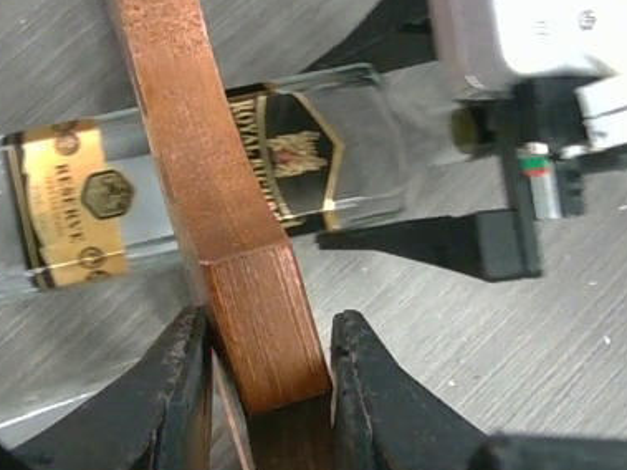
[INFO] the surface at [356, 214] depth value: 288 mm
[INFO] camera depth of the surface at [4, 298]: 277 mm
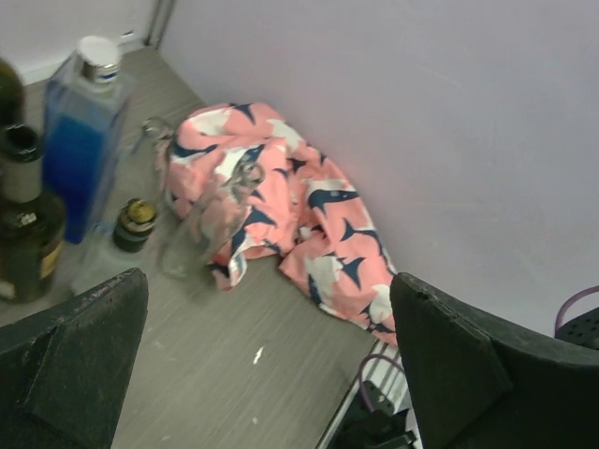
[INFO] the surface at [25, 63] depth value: 597 mm
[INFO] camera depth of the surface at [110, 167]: 426 mm
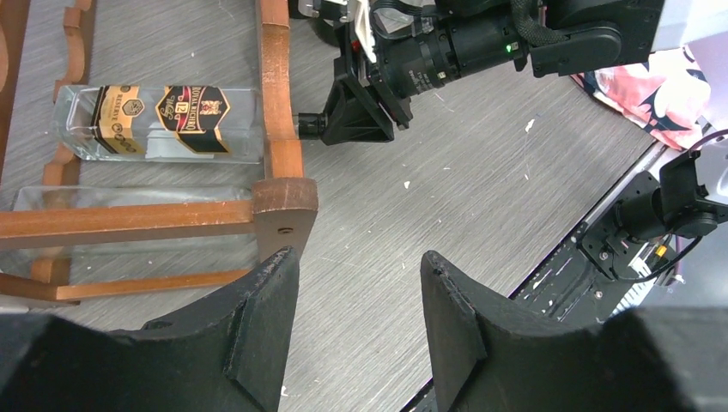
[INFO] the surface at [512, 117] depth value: 561 mm
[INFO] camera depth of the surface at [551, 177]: 541 mm
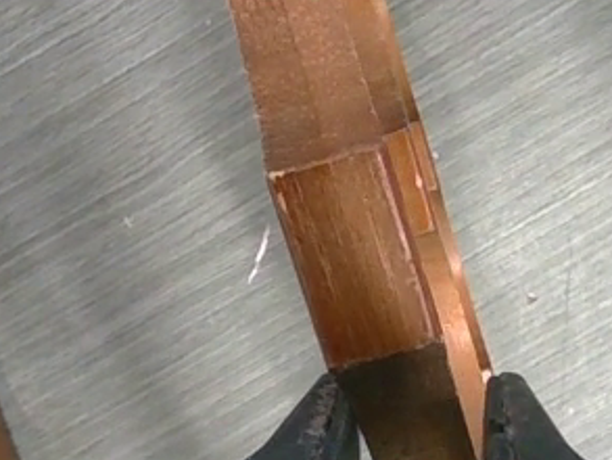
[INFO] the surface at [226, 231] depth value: 382 mm
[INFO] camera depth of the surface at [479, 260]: 368 mm
